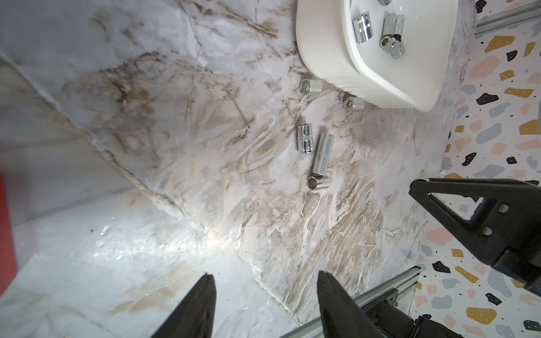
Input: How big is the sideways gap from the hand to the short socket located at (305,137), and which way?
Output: Approximately 1.6 in right.
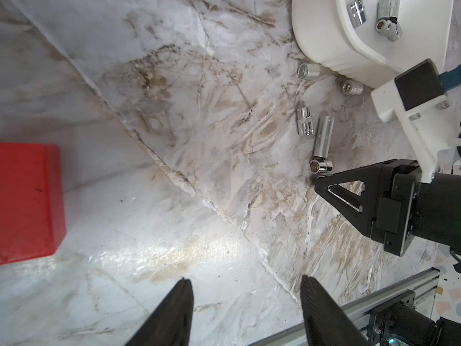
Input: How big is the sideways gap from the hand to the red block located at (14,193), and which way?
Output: Approximately 4.6 in left.
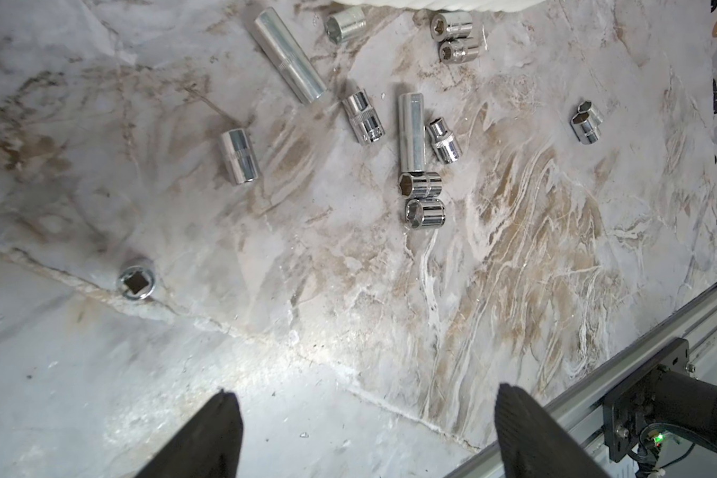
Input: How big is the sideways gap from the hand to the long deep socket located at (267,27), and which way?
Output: Approximately 2.0 in left.
